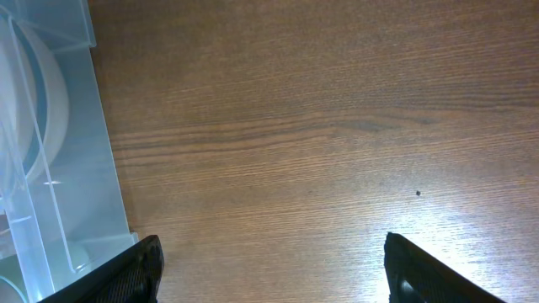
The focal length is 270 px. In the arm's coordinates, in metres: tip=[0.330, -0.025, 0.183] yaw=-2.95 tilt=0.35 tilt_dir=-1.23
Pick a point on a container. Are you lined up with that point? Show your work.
Container: at (64, 230)
Where the gripper would land: (278, 169)
Gap right in the picture ≈ -0.242 m
Gap up in the picture ≈ -0.074 m
Picture right, in the arm's axes = (cos(yaw), sin(yaw)) = (cos(-2.95), sin(-2.95)) = (-0.982, -0.190)
Picture up, in the arm's axes = (-sin(yaw), cos(yaw)) = (0.190, -0.982)
Move = gap right × picture right + gap up × picture up = -0.242 × (-0.982, -0.190) + (-0.074) × (0.190, -0.982) = (0.224, 0.119) m
Target = tip + move = (0.330, -0.025) + (0.224, 0.119) = (0.554, 0.094) m
Distance to move = √(0.224² + 0.119²) = 0.254 m
Lined up (within 0.02 m)? 0.254 ≥ 0.02, so no
